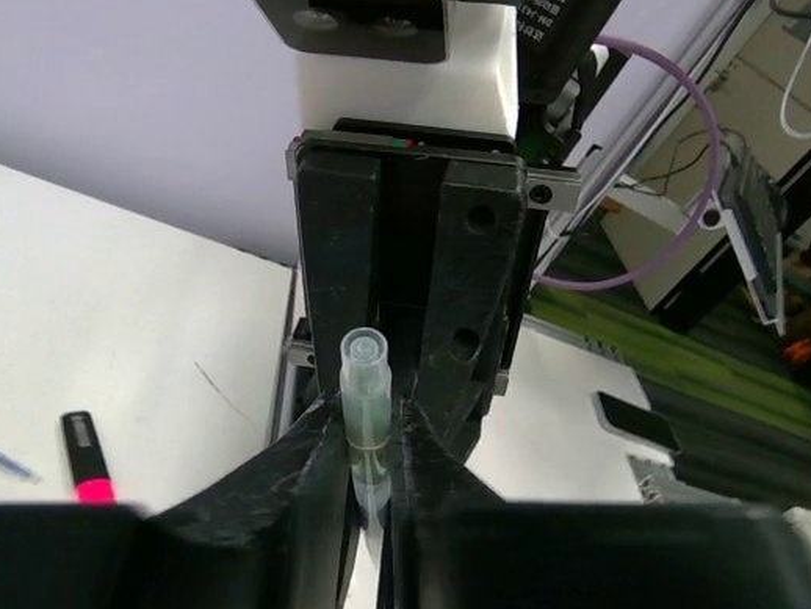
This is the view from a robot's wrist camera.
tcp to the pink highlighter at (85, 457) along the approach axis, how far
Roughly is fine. 0.16 metres
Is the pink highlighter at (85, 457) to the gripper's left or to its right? left
